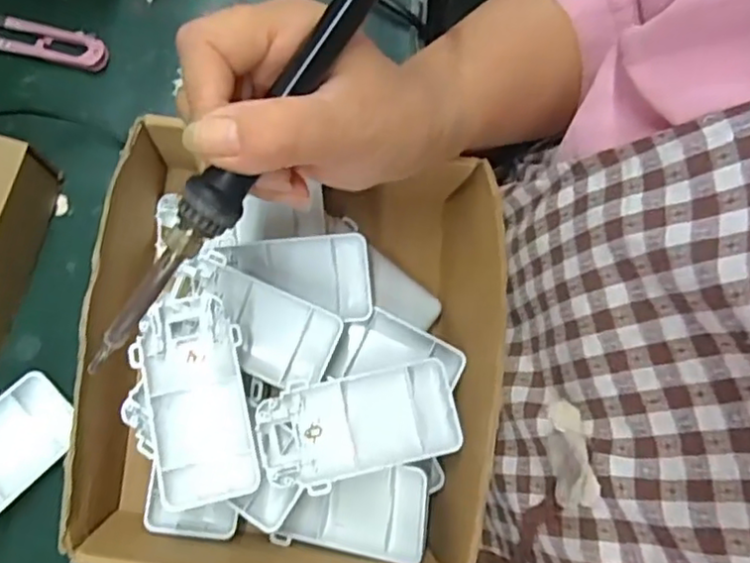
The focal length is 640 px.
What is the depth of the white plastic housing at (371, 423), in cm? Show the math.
Opposite edges: (259, 449), (455, 401)
Actual size ≈ 9.7 cm
Size in pixels = √((455 − 259)² + (449 − 401)²) = 202 px
Distance from the camera = focal length × actual size ÷ size in pixels = 640 × 9.7 ÷ 202 = 30.7 cm
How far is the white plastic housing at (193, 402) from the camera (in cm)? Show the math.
Opposite edges: (176, 298), (220, 501)
Actual size ≈ 10.0 cm
Size in pixels = √((220 − 176)² + (501 − 298)²) = 208 px
Distance from the camera = focal length × actual size ÷ size in pixels = 640 × 10.0 ÷ 208 = 30.8 cm
